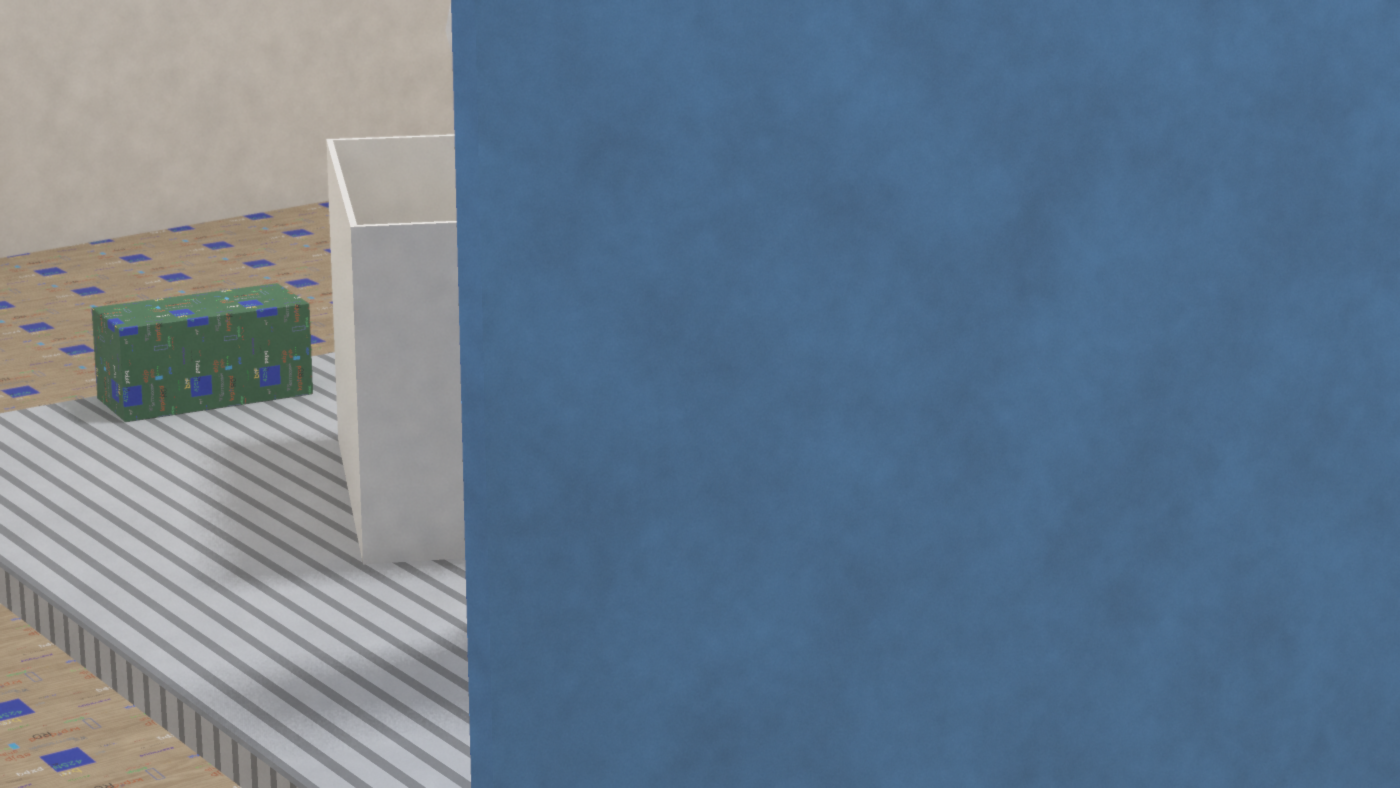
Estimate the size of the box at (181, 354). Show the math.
Real span ≈ 16.0 cm
Edge pixels: (95, 366), (310, 338)
Apparent span = √((310 − 95)² + (366 − 338)²) = 217 px
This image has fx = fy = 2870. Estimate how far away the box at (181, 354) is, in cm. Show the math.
Distance from the camera = focal length × real span / apparent span = 2870 × 16.0 / 217 = 211.6 cm
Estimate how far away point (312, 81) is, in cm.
586.7
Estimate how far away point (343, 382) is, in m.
1.944
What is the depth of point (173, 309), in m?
2.130
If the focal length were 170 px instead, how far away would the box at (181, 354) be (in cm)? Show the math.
Distance from the camera = focal length × real span / apparent span = 170 × 16.0 / 217 = 12.5 cm
